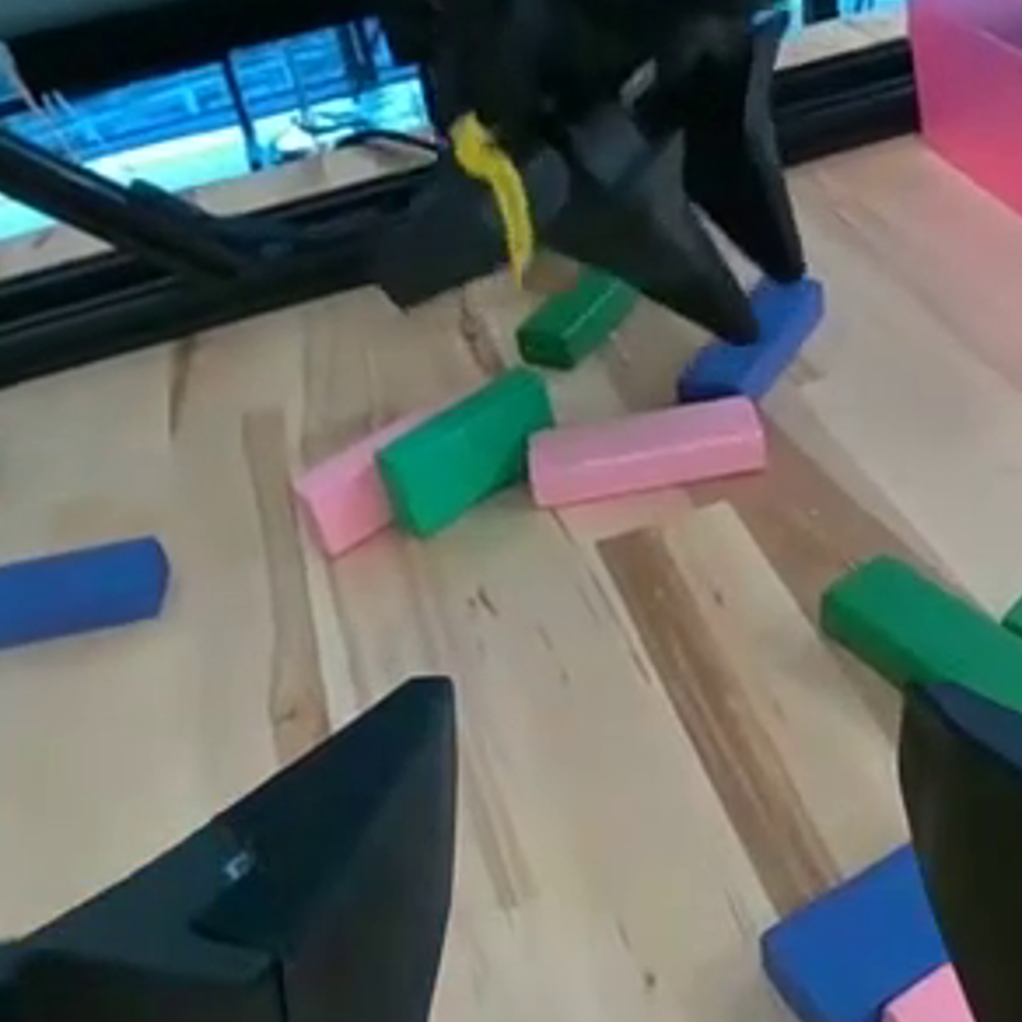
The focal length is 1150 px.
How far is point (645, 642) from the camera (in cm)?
31.4
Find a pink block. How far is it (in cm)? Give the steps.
Pixel: (691, 442)
Edges: (529, 472), (760, 431)
Apparent size = sqrt((760 - 529)**2 + (472 - 431)**2) = 235 px
Actual size ~ 7.4 cm
Distance = focal length * actual size / apparent size = 1150 * 7.4 / 235 = 36.2 cm
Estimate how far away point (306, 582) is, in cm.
35.6
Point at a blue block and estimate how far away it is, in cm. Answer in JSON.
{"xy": [75, 593], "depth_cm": 34.9}
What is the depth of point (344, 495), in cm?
35.9
